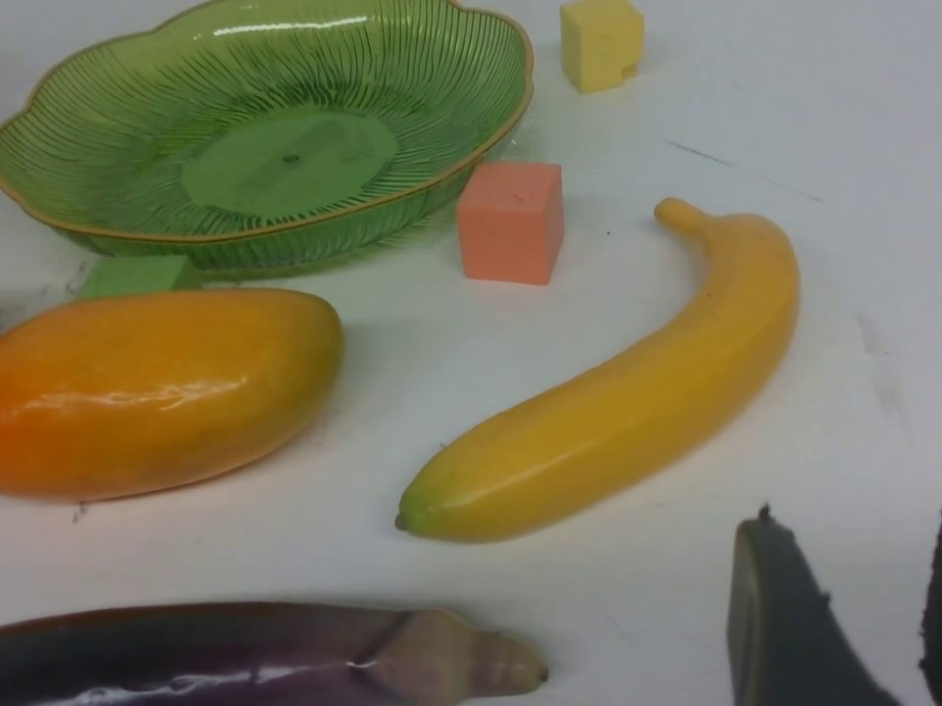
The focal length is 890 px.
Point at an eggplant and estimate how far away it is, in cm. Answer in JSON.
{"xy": [192, 653], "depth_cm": 21.0}
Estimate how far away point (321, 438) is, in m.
0.303
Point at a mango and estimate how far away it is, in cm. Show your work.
Position in the image: (139, 390)
Edges: (128, 295), (151, 492)
Span in pixels = √((151 - 128)² + (492 - 295)²) = 198 px
Physical span ≈ 6.2 cm
Depth = focal length · physical span / span in pixels = 890 · 6.2 / 198 = 27.9 cm
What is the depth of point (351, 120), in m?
0.471
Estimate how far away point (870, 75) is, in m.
0.462
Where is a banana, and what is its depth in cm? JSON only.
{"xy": [601, 429], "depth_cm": 25.8}
